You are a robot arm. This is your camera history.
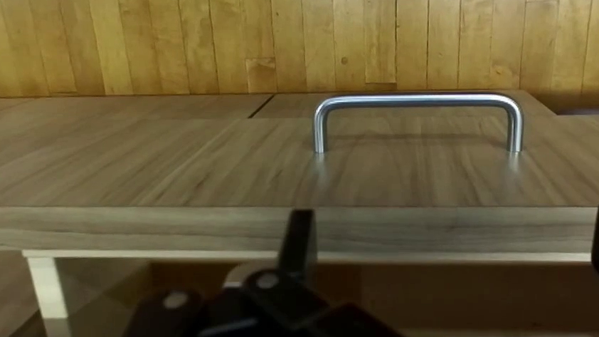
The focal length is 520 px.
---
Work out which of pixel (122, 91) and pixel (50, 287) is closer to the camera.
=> Pixel (50, 287).
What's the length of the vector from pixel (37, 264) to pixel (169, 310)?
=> 17.1 cm.
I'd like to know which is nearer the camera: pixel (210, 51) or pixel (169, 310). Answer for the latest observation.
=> Pixel (169, 310).
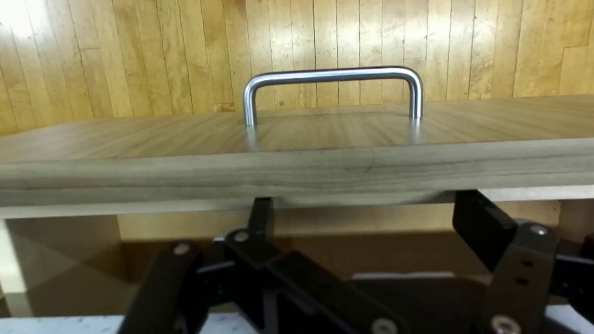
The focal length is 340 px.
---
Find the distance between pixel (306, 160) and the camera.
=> 14.0 cm.
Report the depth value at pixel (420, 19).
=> 86.0 cm.
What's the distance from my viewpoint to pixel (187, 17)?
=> 87.7 cm.
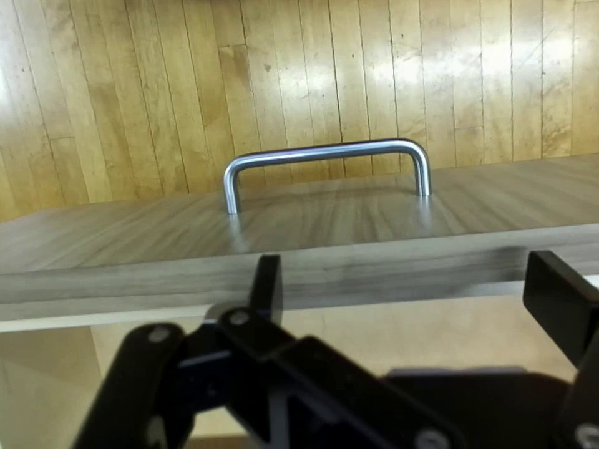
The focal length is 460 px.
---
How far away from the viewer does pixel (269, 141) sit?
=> 96.1 cm.
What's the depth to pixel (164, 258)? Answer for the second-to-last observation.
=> 10.4 cm.
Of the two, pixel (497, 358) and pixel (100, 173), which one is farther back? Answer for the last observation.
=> Pixel (100, 173).
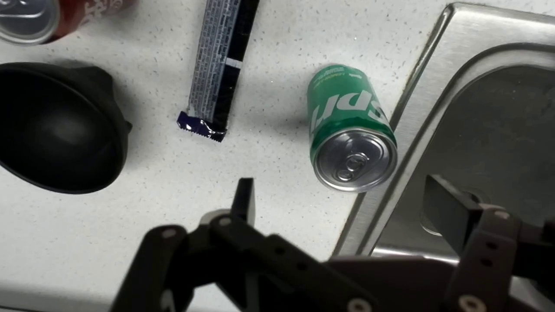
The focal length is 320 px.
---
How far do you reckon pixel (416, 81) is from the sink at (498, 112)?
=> 8.2 cm.
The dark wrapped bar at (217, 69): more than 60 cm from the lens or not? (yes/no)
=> No.
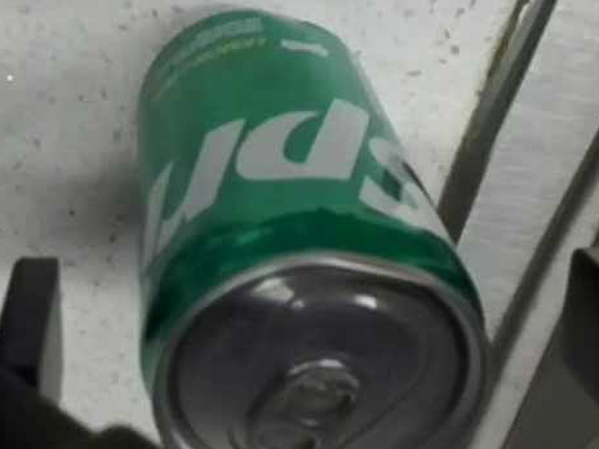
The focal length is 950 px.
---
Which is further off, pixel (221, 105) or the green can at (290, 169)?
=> Pixel (221, 105).
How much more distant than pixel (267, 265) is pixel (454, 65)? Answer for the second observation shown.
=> 79.2 cm.
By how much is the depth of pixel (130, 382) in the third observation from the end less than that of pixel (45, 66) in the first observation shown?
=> 98.0 cm.
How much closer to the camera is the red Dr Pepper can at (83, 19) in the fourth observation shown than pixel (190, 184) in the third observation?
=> 81.5 cm.
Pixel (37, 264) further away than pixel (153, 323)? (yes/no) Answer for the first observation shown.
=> Yes.
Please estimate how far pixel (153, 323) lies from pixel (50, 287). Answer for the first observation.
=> 17.6 cm.
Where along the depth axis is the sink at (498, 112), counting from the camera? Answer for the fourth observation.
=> 28.4 cm.
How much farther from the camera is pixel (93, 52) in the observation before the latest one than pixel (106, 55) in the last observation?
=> 5.5 cm.
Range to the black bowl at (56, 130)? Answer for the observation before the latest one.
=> 29.1 cm.
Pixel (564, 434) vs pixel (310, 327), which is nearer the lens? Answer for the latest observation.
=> Pixel (310, 327).
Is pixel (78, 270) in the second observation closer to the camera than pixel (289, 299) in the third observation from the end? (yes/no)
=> No.
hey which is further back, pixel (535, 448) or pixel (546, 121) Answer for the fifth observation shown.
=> Pixel (535, 448).
